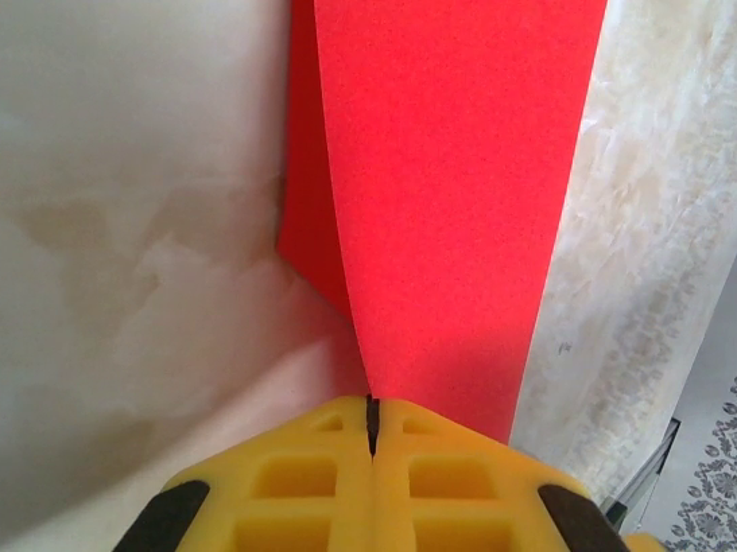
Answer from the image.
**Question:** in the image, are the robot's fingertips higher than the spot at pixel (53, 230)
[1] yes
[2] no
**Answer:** [2]

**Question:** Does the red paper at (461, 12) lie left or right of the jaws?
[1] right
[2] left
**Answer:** [1]

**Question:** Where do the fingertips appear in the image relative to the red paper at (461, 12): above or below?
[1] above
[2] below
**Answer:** [2]

